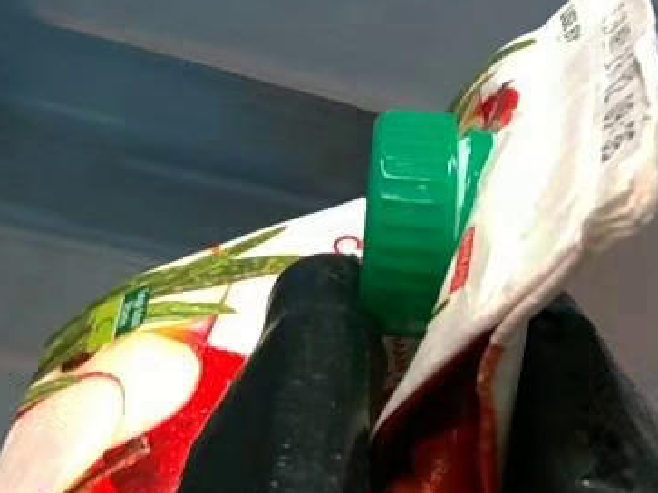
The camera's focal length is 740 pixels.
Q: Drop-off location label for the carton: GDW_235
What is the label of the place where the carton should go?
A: GDW_235
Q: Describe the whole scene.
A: A crumpled carton with a green cap is seen up close, with dark gripper fingers around it. The carton is mostly white and red, with pictures of sliced fruit and green leaves. The background is a plain, blurry grey and dark blue.
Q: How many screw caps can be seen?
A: There is one screw cap.
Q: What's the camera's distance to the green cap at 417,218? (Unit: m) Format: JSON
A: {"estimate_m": 0.078}
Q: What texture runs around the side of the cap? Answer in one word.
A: Ridges
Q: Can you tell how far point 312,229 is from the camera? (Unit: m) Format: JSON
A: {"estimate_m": 0.117}
